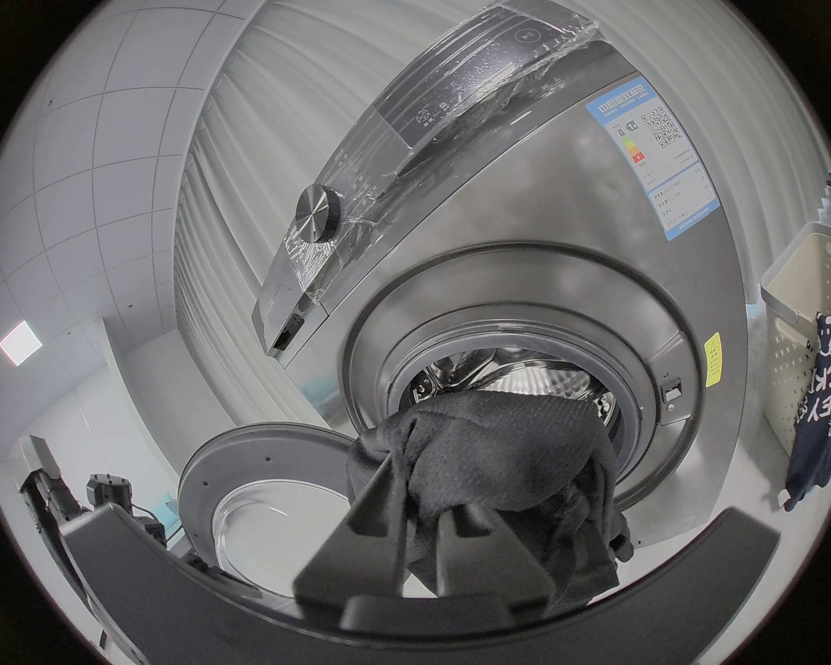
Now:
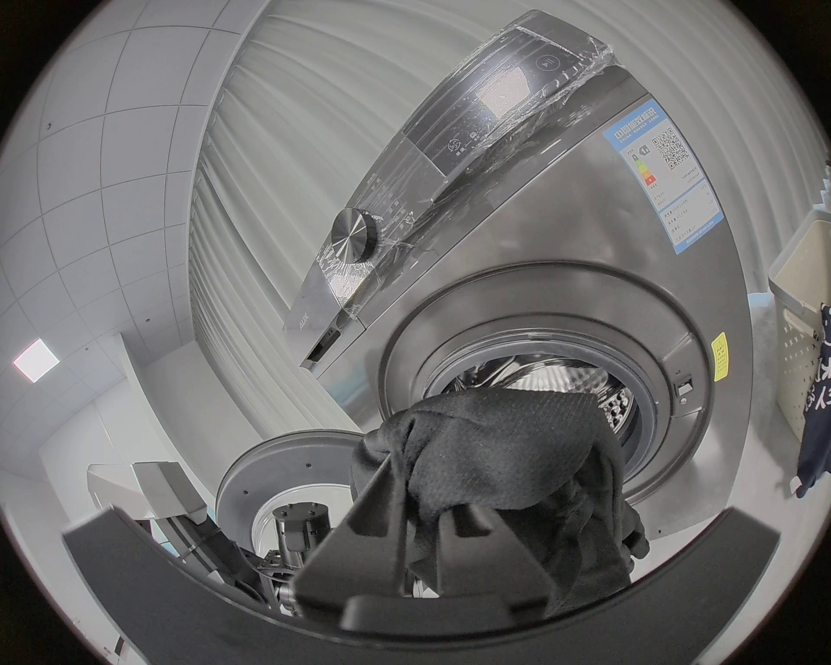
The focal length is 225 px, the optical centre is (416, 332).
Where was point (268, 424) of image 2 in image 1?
[247, 417]
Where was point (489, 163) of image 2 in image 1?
[457, 133]
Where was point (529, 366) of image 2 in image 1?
[508, 365]
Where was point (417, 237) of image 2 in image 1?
[380, 214]
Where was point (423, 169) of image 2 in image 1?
[389, 142]
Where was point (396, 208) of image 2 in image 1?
[360, 184]
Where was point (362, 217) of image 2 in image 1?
[326, 194]
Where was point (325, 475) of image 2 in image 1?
[285, 470]
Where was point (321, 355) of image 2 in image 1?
[287, 343]
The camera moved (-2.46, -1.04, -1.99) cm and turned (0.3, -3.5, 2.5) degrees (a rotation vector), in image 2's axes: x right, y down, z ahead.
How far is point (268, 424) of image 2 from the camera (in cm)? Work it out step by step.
Same point in image 1: (247, 417)
Lens distortion: too large to triangulate
Estimated depth ~ 237.4 cm
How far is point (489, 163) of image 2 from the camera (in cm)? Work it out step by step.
Same point in image 1: (457, 133)
Lens distortion: too large to triangulate
Estimated depth ~ 14.5 cm
